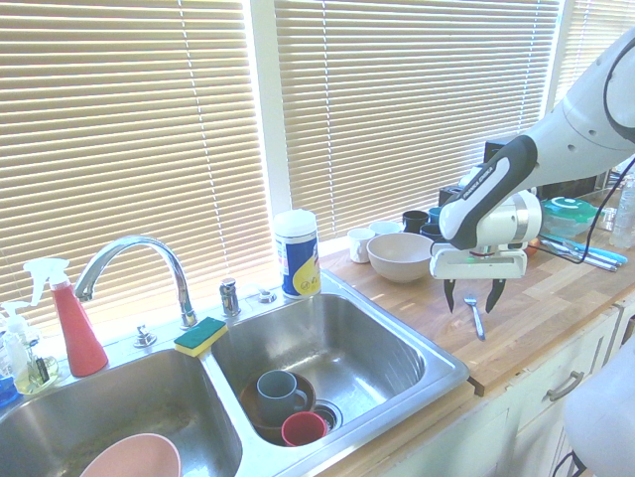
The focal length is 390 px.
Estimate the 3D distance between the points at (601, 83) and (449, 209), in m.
0.290
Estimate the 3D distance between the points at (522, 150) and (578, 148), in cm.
6.5
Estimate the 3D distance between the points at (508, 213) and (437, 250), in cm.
19.7
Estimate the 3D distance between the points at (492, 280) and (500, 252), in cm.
8.9
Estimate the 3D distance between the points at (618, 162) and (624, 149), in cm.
3.2
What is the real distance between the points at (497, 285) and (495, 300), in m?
0.039
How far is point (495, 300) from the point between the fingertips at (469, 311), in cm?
6.3
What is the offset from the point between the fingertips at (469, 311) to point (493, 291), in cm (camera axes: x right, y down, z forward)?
3.7, -5.2, -4.0
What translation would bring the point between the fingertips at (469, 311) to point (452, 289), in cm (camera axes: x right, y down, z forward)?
-5.1, -5.5, -3.5
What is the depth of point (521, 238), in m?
0.683
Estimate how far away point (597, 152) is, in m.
0.472
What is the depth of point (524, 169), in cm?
52.8
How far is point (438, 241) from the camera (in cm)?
83.5
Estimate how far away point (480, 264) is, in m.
0.836
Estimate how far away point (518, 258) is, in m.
0.822
